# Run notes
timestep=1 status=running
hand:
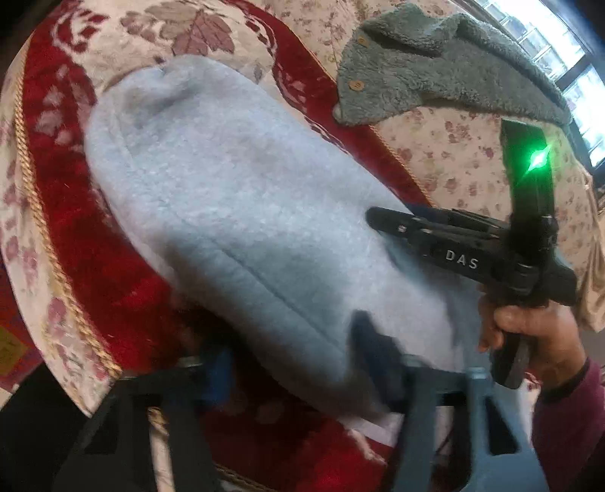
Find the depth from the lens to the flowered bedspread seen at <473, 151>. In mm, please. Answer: The z-distance from the camera to the flowered bedspread seen at <473, 151> is 361 mm.
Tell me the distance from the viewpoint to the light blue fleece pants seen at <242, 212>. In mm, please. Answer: Relative to the camera, the light blue fleece pants seen at <242, 212> sit at a depth of 123 mm.
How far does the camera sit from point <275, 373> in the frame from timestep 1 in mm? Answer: The estimated depth of point <275, 373> in the frame from timestep 1 from the camera is 112 mm.
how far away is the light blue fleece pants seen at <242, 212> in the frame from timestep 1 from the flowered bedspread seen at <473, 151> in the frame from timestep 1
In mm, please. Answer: The direct distance between the flowered bedspread seen at <473, 151> in the frame from timestep 1 and the light blue fleece pants seen at <242, 212> in the frame from timestep 1 works out to 507 mm.
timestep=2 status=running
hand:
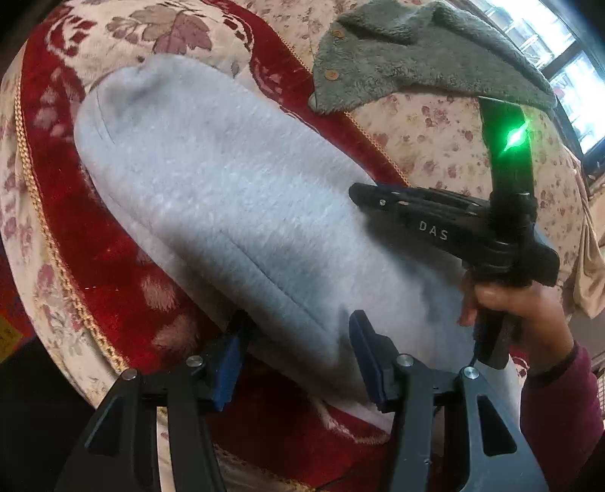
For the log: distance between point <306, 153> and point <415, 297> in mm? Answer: The actual distance between point <306, 153> and point <415, 297> is close to 163 mm.
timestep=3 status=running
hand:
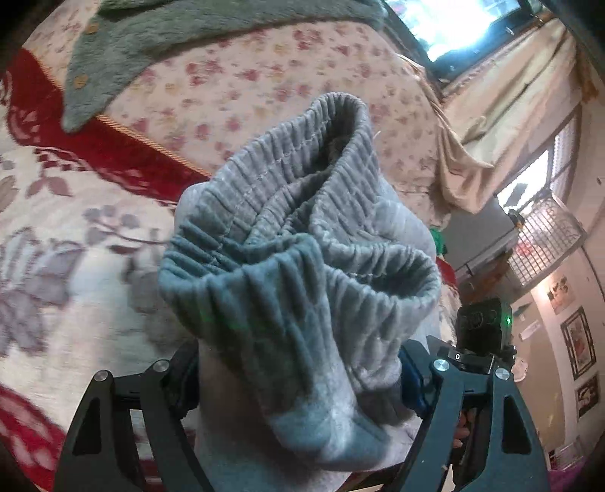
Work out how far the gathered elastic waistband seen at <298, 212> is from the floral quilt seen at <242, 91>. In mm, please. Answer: From the gathered elastic waistband seen at <298, 212> to the floral quilt seen at <242, 91> it is 390 mm.
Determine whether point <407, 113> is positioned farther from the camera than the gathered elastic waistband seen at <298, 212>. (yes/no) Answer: Yes
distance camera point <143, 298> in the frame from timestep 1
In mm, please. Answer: Looking through the camera, point <143, 298> in the frame from timestep 1 is about 100 mm away.
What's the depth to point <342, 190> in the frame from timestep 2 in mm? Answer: Point <342, 190> in the frame from timestep 2 sits 193 mm from the camera.
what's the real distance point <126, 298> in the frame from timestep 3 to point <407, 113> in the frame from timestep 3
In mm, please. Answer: In the real scene, point <126, 298> in the frame from timestep 3 and point <407, 113> in the frame from timestep 3 are separated by 708 mm, point to point.
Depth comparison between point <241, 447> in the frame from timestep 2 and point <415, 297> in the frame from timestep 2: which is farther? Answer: Comparing point <241, 447> in the frame from timestep 2 with point <415, 297> in the frame from timestep 2, the object at greater depth is point <415, 297> in the frame from timestep 2.
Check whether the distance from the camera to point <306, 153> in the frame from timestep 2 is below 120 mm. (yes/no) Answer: No
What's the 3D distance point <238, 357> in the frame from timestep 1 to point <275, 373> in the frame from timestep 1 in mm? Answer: The 3D distance between point <238, 357> in the frame from timestep 1 and point <275, 373> in the frame from timestep 1 comes to 21 mm.
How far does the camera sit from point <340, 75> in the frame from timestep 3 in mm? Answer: Point <340, 75> in the frame from timestep 3 appears at a camera distance of 391 mm.
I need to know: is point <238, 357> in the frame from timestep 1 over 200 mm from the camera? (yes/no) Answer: No
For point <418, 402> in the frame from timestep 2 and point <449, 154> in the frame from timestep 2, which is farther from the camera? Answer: From the camera's viewpoint, the farther of point <418, 402> in the frame from timestep 2 and point <449, 154> in the frame from timestep 2 is point <449, 154> in the frame from timestep 2.
